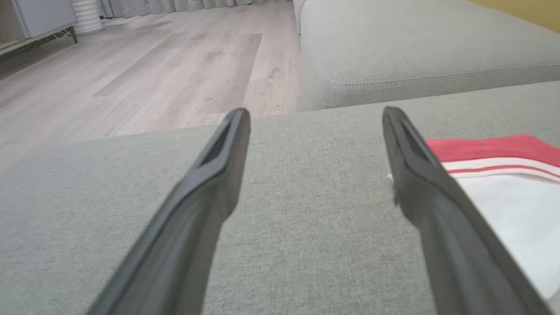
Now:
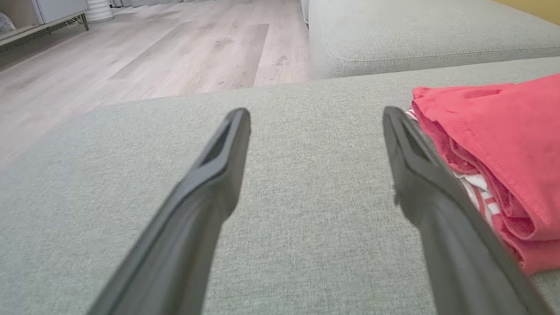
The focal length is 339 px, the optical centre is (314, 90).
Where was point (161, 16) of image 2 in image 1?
[152, 27]
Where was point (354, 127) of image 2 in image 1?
[340, 194]
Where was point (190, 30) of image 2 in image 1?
[180, 41]
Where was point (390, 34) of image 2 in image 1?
[385, 53]
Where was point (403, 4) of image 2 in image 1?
[400, 16]
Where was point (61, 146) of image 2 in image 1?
out of view
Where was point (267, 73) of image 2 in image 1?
[258, 87]
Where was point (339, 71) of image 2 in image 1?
[329, 96]
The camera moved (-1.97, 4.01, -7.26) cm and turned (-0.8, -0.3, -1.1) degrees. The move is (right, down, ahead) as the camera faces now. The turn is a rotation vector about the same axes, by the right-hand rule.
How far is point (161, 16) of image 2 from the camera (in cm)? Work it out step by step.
In image 1: (152, 27)
Lens distortion: small
Corrected for the turn = (152, 27) rotated by (0.8, 0.3, 1.1) degrees = (155, 19)
Parallax in x = 155 - 161 = -6 px, too small to triangulate
Depth by eye ≈ 294.8 cm
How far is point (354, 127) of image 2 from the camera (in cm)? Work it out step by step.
In image 1: (340, 194)
Lens distortion: small
Corrected for the turn = (340, 194) rotated by (0.8, 0.3, 1.1) degrees = (340, 189)
Parallax in y = 189 - 127 = 62 px
Pixels from centre = 189 - 90 = 99 px
Depth = (focal length * move down - pixels from centre * move ahead) / parallax = (339 * 4.01 - 99 * (-7.26)) / 62 = (1359.39 - (-718.74)) / 62 = 2078.13 / 62 = 33.5 cm
